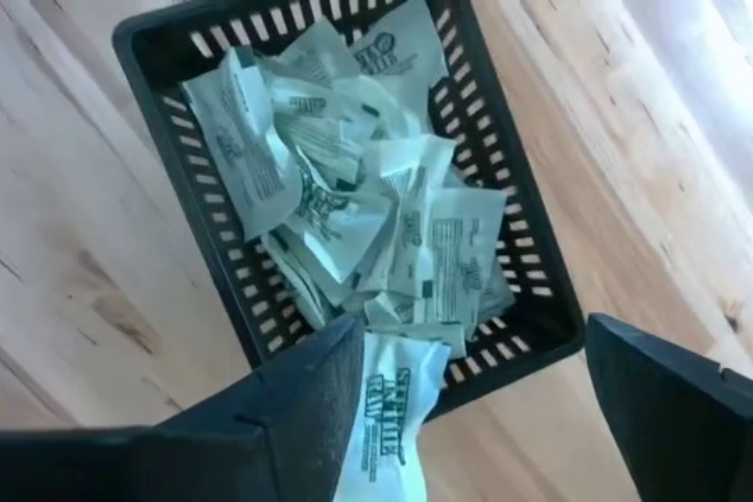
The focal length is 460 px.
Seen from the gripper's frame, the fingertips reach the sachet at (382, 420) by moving 30 millimetres left, 51 millimetres down and 27 millimetres forward.
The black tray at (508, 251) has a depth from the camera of 184 millimetres.
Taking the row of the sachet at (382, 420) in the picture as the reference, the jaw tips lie above it.
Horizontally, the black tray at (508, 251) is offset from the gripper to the right.
